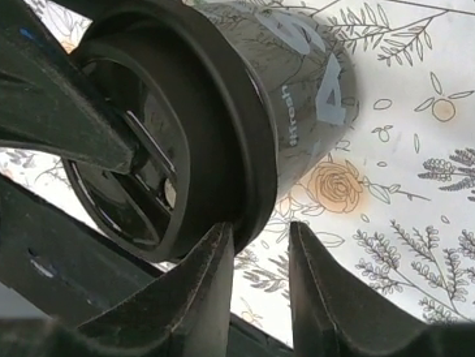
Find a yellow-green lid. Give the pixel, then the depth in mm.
Not in view

